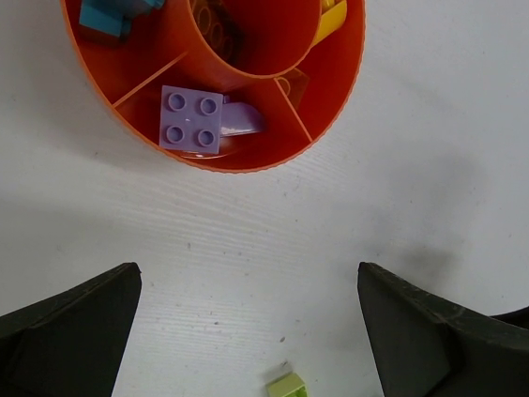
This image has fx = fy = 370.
I need the purple brick located at (192, 113) at the lime green brick located at (288, 393). Do I move it left or right in the picture? Answer in JSON.
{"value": "right"}
Is the lime green brick located at (288, 393) a place that the purple brick located at (192, 113) reaches by moving closer to the camera or farther from the camera? Answer in JSON.
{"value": "farther"}
Does the purple brick located at (192, 113) need to move down or up in the image so that it reaches the lime green brick located at (288, 393)? Answer in JSON.
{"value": "down"}
